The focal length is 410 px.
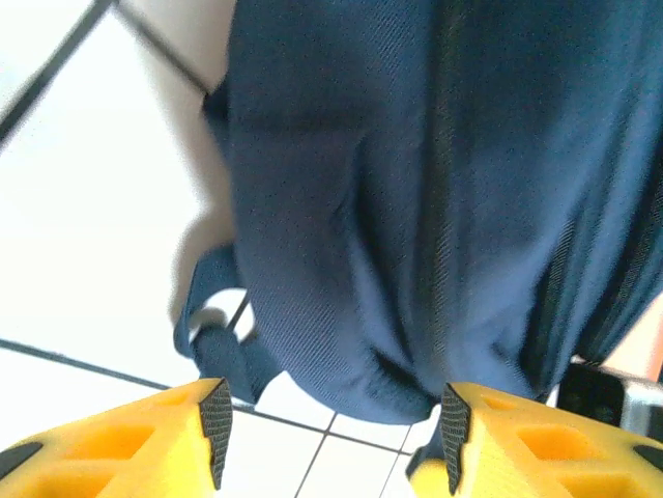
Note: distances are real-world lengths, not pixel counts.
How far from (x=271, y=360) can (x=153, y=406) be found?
12.0 cm

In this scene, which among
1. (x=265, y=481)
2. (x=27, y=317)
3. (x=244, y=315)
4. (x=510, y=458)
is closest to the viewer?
(x=510, y=458)

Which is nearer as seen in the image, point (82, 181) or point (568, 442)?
point (568, 442)

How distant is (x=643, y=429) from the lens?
0.19 meters

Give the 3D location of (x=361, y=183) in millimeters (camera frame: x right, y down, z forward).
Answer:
(9, -20, 118)

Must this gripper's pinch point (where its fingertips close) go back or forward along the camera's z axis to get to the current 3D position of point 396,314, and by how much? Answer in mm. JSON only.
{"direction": "forward", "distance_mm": 35}

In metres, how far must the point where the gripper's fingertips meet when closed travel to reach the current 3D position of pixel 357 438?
0.19

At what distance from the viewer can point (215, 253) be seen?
15.8 centimetres

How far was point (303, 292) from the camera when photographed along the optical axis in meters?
0.13

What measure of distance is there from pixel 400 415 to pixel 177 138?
126 mm

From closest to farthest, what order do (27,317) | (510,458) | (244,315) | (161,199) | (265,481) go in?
(510,458) → (27,317) → (161,199) → (244,315) → (265,481)

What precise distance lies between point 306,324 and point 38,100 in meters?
0.10

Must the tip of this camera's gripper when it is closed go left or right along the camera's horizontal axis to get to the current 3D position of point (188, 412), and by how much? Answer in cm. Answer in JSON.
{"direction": "left", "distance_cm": 2.7}

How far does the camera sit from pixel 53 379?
12.9 centimetres

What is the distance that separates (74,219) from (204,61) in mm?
68

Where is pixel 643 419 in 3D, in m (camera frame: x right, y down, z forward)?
(0.146, 0.078, 0.188)

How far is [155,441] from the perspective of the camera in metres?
0.07

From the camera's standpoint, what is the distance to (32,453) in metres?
0.06

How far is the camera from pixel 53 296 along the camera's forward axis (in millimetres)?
124

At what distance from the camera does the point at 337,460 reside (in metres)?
0.25

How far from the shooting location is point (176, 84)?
13.7 cm

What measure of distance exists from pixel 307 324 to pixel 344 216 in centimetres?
3.6

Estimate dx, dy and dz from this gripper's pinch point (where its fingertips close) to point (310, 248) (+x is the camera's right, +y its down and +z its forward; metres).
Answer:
(-0.007, -0.035, 0.030)

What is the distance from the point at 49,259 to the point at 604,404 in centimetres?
24.6

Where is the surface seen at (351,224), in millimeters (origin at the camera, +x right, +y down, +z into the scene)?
(6, -8, 120)

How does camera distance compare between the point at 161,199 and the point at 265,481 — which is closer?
the point at 161,199
